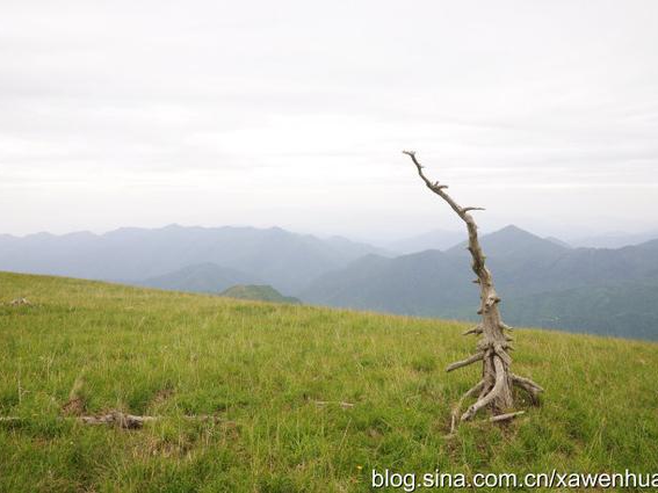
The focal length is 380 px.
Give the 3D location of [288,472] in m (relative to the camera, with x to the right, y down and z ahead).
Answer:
(-0.54, 3.01, 4.98)

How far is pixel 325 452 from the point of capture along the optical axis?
5.36 meters

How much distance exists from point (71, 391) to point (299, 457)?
4451 mm

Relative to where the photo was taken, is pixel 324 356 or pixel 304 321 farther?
pixel 304 321

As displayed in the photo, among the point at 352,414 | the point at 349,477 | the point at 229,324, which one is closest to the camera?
the point at 349,477

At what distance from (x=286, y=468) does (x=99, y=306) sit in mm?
14399

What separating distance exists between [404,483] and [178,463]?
2992 millimetres

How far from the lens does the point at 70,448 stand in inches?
204

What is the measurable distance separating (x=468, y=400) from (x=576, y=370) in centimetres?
371

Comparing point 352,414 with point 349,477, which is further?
point 352,414

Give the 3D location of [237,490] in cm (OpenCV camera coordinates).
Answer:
(-114, 303, 466)

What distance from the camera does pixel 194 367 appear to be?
26.9 ft

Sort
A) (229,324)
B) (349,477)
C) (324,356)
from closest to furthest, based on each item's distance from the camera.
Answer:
1. (349,477)
2. (324,356)
3. (229,324)

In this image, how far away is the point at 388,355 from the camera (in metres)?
9.46

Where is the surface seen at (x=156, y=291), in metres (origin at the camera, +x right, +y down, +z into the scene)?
(-11.97, 3.19, 26.07)

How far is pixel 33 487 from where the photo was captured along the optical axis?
4468 millimetres

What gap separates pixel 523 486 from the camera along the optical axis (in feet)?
16.2

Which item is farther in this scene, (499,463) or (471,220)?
(471,220)

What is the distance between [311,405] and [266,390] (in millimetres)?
1058

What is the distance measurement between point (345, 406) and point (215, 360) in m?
3.57

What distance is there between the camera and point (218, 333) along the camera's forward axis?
11637mm

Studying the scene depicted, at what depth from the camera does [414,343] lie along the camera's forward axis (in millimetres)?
10756

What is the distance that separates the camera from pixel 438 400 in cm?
695
